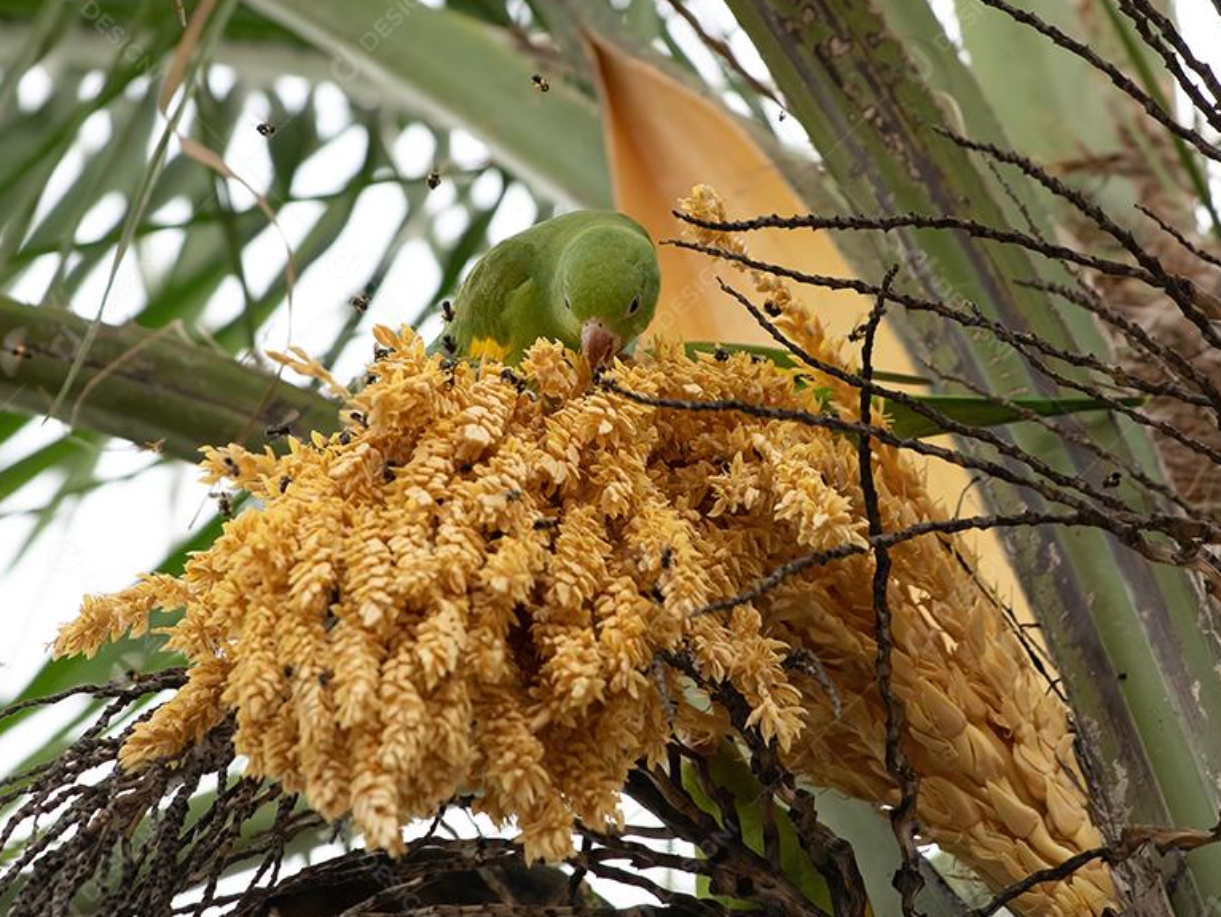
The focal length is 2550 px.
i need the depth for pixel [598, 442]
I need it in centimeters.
86.0
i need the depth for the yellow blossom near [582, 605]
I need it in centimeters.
81.3
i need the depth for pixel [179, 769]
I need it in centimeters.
85.2
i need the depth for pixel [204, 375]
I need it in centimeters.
117.1
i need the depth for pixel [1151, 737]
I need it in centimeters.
100.8
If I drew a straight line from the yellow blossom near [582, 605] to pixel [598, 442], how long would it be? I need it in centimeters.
7.0
